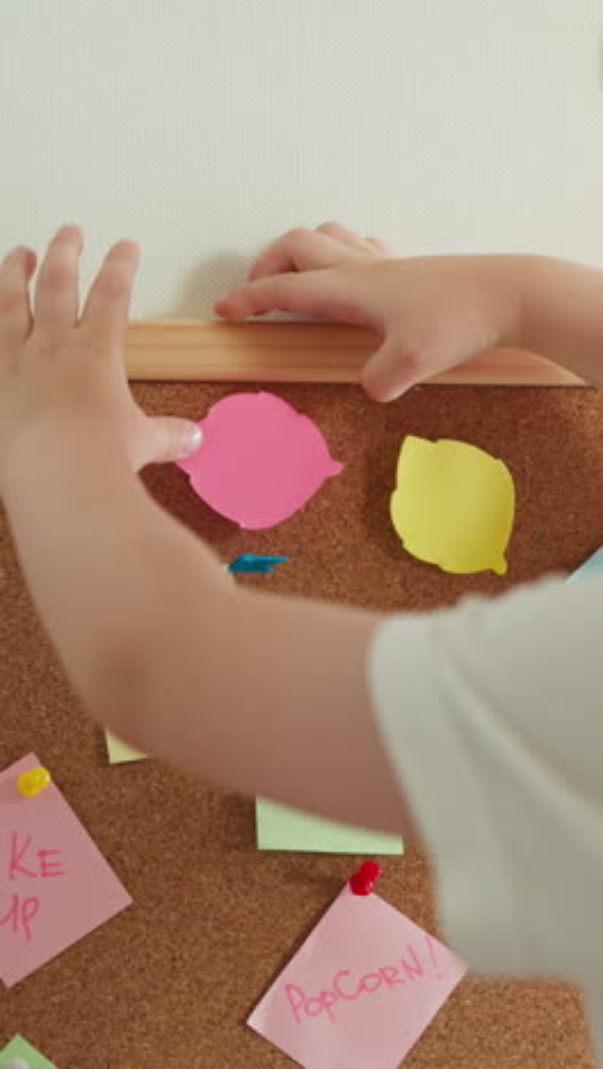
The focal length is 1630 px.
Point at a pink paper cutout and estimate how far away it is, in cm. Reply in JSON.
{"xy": [259, 460], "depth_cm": 74.0}
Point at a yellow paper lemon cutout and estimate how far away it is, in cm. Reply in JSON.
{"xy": [453, 505], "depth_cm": 75.8}
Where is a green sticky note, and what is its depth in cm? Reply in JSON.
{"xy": [318, 834], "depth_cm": 72.2}
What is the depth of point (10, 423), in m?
0.63
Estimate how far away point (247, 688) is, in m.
0.56
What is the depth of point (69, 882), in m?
0.70
